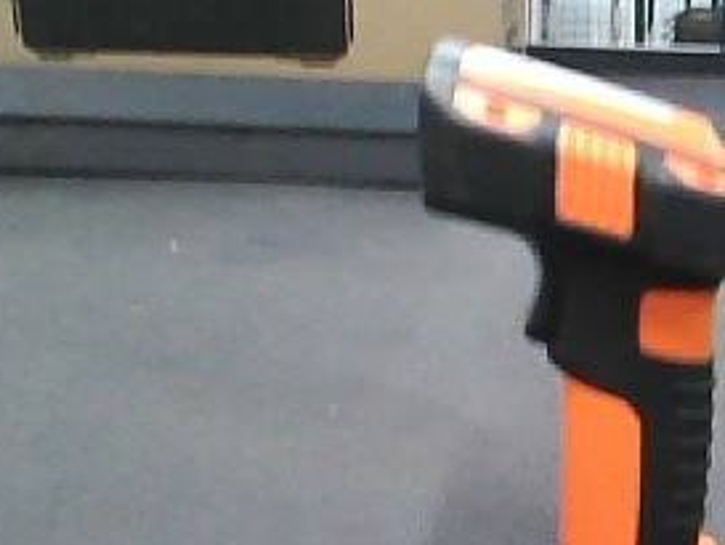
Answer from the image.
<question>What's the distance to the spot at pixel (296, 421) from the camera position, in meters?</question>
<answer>0.571 meters.</answer>
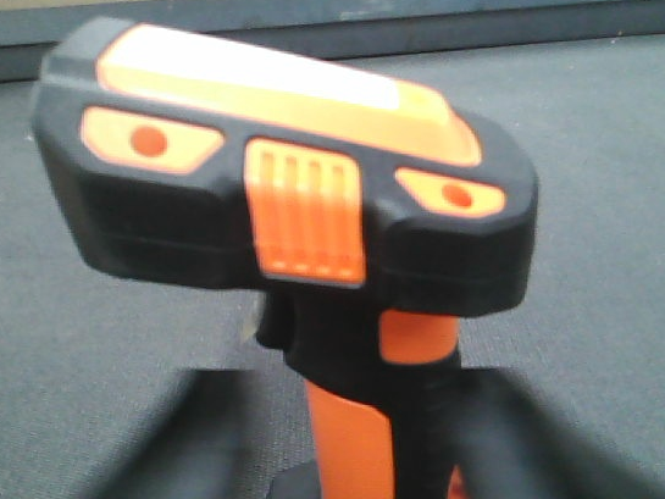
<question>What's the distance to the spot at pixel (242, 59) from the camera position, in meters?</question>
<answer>0.123 meters.</answer>
